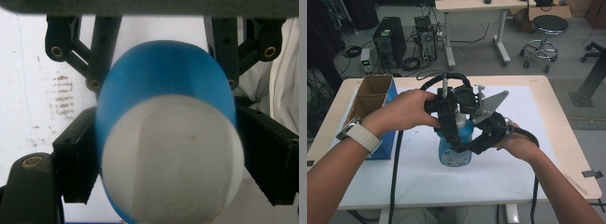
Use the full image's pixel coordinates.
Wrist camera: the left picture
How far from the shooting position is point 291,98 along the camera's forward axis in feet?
1.372

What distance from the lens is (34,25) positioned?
1.038 feet

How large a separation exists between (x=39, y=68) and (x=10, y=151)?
153 millimetres

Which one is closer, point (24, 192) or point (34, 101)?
point (24, 192)

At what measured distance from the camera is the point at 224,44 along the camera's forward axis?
0.075 metres

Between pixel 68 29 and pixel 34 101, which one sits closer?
pixel 68 29

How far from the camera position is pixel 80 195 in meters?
0.092

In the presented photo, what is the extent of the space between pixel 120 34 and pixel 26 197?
0.293 metres

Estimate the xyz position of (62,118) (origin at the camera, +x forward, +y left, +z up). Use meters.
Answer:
(0.338, 0.146, -0.010)

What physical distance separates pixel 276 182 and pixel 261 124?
0.028m

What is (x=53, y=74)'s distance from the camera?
327 millimetres

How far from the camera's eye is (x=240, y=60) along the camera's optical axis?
0.084 metres

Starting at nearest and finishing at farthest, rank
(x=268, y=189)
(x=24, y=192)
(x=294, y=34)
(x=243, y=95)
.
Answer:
(x=24, y=192) → (x=268, y=189) → (x=294, y=34) → (x=243, y=95)

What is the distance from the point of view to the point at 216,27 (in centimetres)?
7.1

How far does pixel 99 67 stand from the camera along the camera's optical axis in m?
0.082

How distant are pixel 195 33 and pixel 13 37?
28.6 cm

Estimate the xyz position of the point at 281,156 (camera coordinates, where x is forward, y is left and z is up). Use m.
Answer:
(0.086, -0.057, -0.019)
